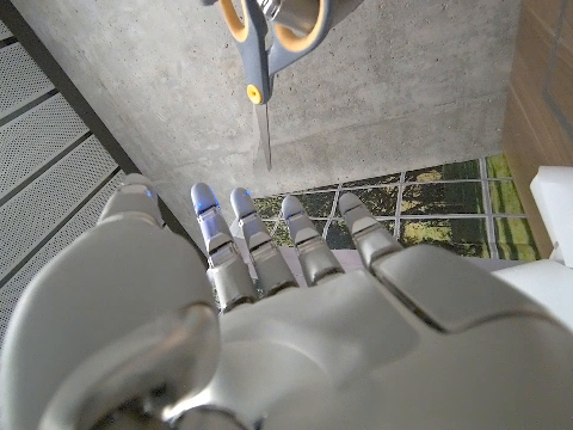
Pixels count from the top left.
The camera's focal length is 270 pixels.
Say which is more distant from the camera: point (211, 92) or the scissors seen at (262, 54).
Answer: point (211, 92)
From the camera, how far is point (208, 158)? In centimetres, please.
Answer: 120.4
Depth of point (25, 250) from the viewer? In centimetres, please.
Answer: 93.9
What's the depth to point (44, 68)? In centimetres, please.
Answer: 102.5
